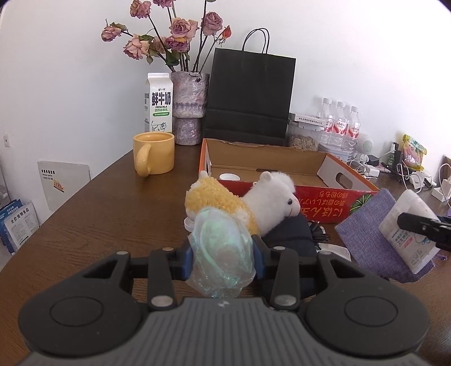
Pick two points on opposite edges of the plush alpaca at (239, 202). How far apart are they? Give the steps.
True span: about 13.7 cm
Endpoints: (185, 202), (299, 204)
Span in the image = sqrt((299 - 185)^2 + (204 - 202)^2) = 114 px
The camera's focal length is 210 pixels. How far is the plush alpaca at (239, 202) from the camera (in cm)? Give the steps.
Depth = focal length * true span / span in the image = 210 * 13.7 / 114 = 25.2 cm
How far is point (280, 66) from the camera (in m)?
0.55
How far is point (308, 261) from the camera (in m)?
0.09
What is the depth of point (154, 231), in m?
0.28
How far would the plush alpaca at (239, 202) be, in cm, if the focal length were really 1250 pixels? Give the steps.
Depth = focal length * true span / span in the image = 1250 * 13.7 / 114 = 150.2 cm
